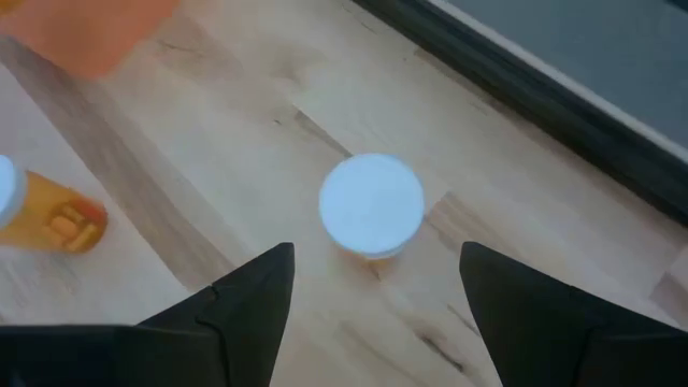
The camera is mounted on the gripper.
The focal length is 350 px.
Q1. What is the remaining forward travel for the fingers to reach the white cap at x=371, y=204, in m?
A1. 0.042 meters

